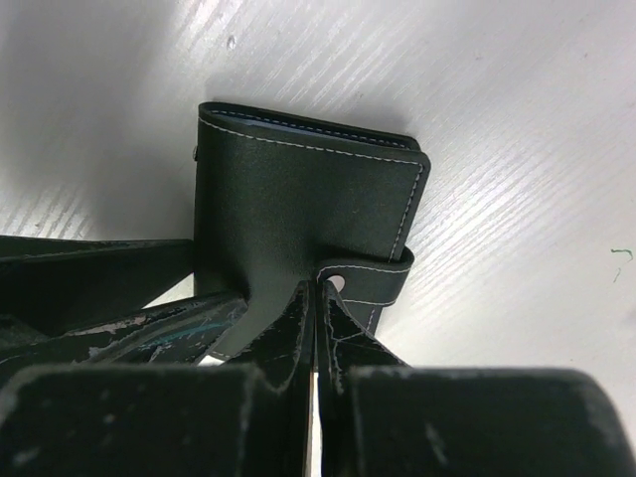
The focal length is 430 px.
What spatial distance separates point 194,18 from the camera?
129 mm

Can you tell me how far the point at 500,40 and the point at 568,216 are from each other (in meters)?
0.07

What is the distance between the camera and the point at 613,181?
153 mm

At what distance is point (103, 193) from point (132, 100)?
4.1 centimetres

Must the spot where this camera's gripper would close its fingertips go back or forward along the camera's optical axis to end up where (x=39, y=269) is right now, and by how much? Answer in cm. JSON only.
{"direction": "back", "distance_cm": 2.1}

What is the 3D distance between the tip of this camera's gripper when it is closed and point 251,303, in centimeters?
3.0

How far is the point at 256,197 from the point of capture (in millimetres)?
142

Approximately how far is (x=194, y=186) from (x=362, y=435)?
5.66 inches

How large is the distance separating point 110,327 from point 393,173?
0.311 feet

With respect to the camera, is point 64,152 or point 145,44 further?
point 64,152

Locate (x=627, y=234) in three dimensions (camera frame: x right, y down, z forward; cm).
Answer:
(12.0, -0.2, 16.4)

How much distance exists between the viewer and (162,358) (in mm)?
135

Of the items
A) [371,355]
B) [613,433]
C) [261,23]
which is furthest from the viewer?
[261,23]

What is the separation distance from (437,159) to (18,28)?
141mm

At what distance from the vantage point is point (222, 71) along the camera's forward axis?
138mm

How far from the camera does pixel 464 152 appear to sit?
0.490ft

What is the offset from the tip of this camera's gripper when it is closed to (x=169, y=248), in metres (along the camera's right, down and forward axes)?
(-0.054, -0.013, 0.010)

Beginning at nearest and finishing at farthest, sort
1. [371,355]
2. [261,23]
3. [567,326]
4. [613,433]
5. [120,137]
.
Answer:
1. [613,433]
2. [371,355]
3. [261,23]
4. [120,137]
5. [567,326]

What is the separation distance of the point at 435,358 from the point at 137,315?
0.462 ft

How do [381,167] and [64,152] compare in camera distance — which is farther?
[64,152]

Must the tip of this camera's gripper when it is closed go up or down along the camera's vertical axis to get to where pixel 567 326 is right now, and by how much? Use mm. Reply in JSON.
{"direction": "down", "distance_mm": 23}

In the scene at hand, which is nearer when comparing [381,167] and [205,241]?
[381,167]

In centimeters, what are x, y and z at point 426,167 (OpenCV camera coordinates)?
(3.4, -2.2, 13.5)

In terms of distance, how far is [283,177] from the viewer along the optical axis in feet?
0.45

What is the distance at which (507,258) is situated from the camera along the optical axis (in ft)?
0.57

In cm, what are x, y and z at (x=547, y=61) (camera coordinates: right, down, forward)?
(7.1, -5.5, 13.2)

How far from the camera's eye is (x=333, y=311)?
11.1 centimetres
